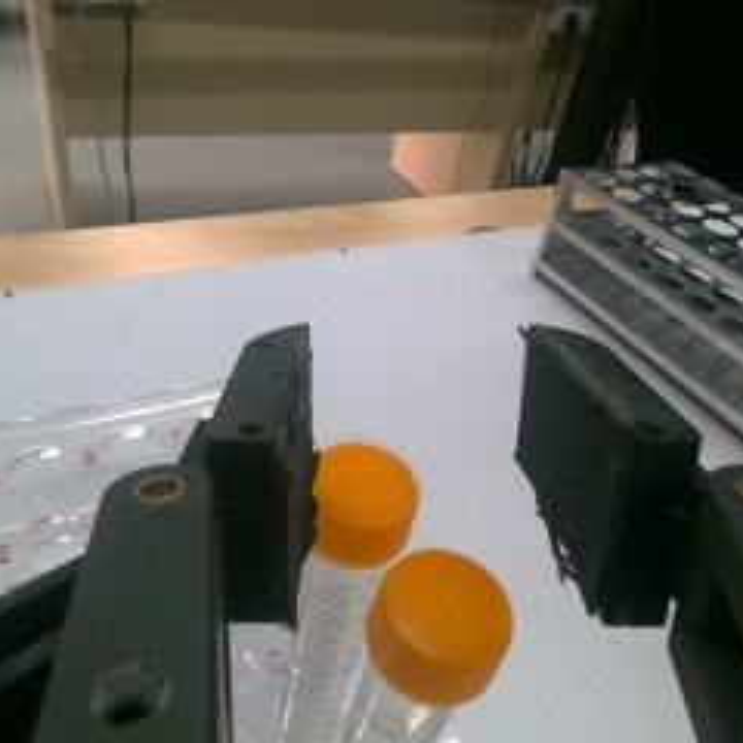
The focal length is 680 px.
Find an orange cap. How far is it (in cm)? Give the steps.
Pixel: (438, 614)
Opposite edges: (405, 694), (472, 561)
Span in pixels = √((472 − 405)² + (694 − 561)²) = 149 px
Actual span ≈ 2.2 cm
Distance = focal length × actual span / span in pixels = 680 × 2.2 / 149 = 10.0 cm
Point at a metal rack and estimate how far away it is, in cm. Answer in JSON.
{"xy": [639, 233], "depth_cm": 39.3}
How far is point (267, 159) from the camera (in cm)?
233.3
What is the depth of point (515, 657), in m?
0.23
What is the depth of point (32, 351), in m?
0.32
